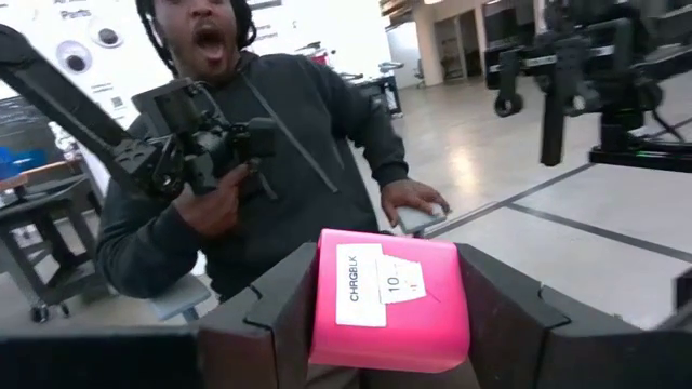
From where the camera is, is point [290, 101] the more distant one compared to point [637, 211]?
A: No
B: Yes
A
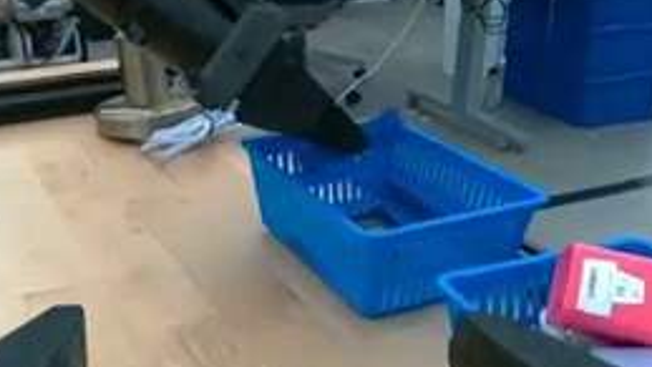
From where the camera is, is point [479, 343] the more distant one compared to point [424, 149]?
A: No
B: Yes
A
